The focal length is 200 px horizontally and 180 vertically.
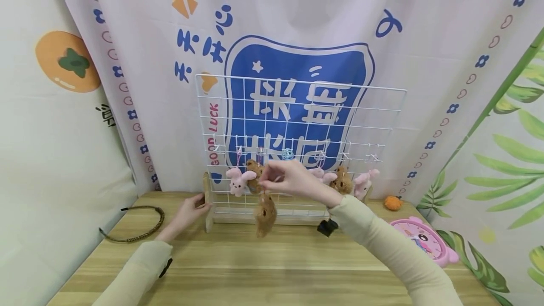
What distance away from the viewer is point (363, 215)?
33.2 cm

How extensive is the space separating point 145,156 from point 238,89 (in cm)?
42.8

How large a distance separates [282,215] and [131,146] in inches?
20.75

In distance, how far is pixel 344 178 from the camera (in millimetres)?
505

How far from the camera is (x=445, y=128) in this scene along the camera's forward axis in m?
0.629

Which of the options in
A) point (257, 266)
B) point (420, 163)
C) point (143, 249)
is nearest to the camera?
point (143, 249)

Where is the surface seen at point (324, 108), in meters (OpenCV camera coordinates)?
(0.125, -0.136, 0.559)

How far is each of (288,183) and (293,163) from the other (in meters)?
0.042

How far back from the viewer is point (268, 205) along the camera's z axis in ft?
1.390

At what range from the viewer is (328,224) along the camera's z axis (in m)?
0.362

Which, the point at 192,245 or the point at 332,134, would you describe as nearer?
the point at 192,245

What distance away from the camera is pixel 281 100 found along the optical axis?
57.2 centimetres

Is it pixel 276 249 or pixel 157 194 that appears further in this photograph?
pixel 157 194

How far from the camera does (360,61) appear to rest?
53.4 centimetres

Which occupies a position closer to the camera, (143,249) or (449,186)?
(143,249)

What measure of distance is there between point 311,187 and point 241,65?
39.2 centimetres

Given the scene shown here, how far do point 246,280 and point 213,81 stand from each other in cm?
55.5

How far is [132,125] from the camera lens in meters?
0.635

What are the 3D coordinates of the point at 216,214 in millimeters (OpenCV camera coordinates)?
(-194, 210, 636)

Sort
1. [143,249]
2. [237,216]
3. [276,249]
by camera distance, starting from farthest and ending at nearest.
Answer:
1. [237,216]
2. [276,249]
3. [143,249]

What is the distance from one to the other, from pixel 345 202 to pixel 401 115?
1.361 ft

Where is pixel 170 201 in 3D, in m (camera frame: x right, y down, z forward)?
(-0.371, 0.184, 0.700)

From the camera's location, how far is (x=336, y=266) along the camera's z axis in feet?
1.747
